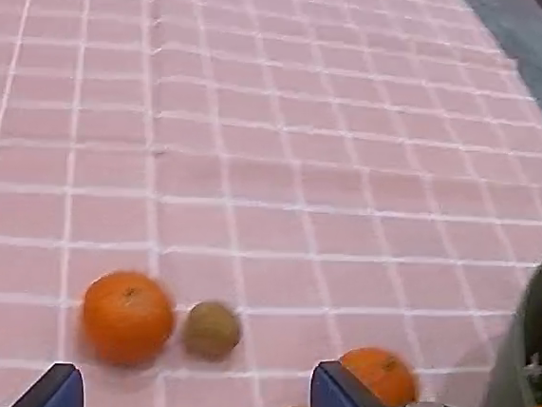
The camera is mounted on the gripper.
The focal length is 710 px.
What's the actual width across the orange at x=125, y=311? In centimeters, please.
4.1

how wide would u say the small round yellow-brown fruit at x=210, y=332 is
In centimeters, please.
2.8

